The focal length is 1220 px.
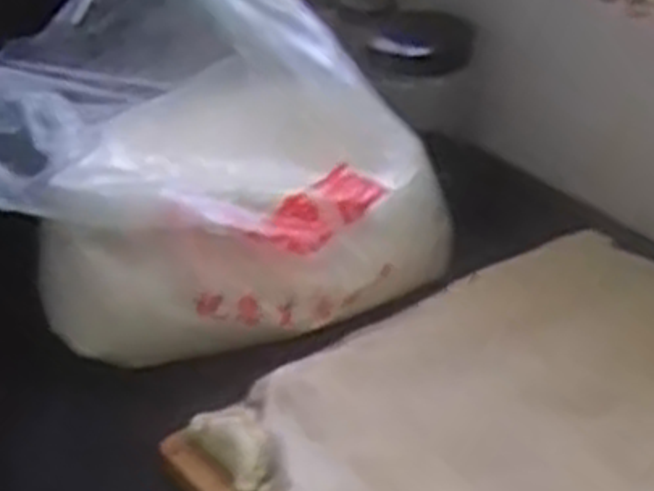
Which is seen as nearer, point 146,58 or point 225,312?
point 225,312

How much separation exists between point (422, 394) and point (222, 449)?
138 mm

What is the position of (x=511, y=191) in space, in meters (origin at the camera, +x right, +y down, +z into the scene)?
(0.171, -0.050, 1.147)

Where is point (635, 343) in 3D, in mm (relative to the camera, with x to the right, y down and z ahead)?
(209, 66, 840)

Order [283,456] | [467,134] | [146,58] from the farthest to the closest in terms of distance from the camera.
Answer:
[467,134], [146,58], [283,456]

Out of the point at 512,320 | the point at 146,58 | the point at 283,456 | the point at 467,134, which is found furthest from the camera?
the point at 467,134

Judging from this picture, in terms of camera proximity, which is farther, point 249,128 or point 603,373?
point 249,128

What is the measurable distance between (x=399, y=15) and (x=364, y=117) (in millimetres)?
265

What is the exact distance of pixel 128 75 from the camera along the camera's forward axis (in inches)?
38.86

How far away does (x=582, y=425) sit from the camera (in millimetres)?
798

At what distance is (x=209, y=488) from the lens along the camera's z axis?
77.8 centimetres

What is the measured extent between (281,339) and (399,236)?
115mm

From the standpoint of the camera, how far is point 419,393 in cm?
81.6

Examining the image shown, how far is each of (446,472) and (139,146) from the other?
0.33m

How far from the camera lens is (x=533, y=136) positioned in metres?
1.11

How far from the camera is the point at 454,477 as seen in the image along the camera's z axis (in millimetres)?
760

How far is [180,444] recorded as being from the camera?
2.662ft

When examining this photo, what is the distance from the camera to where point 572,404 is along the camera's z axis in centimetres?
80.8

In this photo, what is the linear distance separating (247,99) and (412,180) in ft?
0.45

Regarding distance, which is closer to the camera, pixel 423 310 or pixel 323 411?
pixel 323 411

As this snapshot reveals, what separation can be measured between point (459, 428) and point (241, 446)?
0.14 m

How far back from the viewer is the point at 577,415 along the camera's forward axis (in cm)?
80.2

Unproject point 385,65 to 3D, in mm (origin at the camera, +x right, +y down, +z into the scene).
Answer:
(54, -167, 1136)
